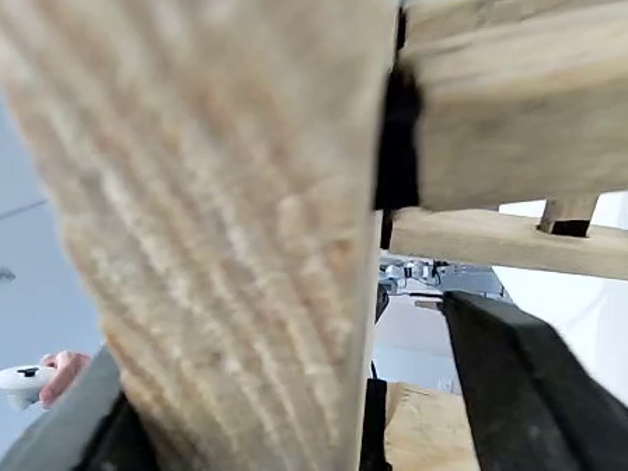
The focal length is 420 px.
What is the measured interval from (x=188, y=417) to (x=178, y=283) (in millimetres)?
20

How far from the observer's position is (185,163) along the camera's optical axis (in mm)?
52

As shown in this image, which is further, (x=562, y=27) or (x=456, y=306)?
(x=456, y=306)

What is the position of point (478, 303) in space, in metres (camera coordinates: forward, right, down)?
(0.083, 0.033, 0.014)

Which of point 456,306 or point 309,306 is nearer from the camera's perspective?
point 309,306

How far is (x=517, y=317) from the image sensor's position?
0.237 ft

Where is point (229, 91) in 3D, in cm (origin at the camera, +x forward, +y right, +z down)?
(4.8, -0.9, -1.5)

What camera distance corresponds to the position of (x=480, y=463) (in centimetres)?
7.7

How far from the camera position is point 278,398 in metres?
0.057

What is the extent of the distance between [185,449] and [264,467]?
0.012 metres

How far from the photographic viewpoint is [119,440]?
2.25 inches

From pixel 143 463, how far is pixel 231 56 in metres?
0.056

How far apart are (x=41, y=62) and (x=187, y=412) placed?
0.046 m

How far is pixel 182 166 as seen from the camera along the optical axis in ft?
0.171

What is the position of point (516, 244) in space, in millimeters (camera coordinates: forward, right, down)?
(182, 89, 4)

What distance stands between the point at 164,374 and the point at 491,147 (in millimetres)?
54

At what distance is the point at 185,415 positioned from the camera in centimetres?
5.9

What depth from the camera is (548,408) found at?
0.057 m

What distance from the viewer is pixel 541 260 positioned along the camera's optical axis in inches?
7.23

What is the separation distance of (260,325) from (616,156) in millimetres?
51

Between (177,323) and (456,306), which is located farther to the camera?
(456,306)
